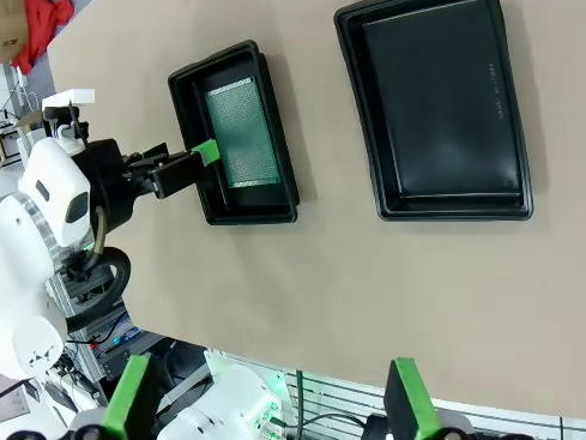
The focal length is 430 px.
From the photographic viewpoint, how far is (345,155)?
0.414 meters

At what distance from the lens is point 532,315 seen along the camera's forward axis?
1.148 feet

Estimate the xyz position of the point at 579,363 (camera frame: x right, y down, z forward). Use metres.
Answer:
(0.277, 0.131, 0.330)

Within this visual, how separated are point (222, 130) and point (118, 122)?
0.738 feet

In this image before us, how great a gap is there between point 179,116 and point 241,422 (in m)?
0.614

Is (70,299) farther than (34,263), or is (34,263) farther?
(70,299)

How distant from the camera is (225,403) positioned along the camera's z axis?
0.798 meters

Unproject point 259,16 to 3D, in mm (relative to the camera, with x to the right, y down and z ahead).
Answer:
(-32, -212, 411)

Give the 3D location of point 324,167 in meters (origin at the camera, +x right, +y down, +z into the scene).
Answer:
(0.032, -0.054, 0.434)

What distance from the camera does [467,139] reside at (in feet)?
1.109

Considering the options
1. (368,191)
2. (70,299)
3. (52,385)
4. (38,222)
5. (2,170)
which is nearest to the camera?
(38,222)

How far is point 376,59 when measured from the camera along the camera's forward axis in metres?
0.357

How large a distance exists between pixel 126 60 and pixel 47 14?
2.184 m

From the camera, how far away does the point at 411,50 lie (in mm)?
337

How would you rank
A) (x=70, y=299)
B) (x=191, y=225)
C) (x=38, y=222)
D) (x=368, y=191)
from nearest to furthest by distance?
(x=38, y=222), (x=368, y=191), (x=191, y=225), (x=70, y=299)

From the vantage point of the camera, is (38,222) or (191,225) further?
(191,225)

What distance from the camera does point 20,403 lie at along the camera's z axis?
2.295 m

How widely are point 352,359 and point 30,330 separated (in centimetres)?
36.2

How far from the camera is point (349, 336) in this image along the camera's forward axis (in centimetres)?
49.0

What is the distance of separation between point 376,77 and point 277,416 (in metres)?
0.719

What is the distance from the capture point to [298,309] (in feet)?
1.724

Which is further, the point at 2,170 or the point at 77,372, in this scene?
the point at 2,170

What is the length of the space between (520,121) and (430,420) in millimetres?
257
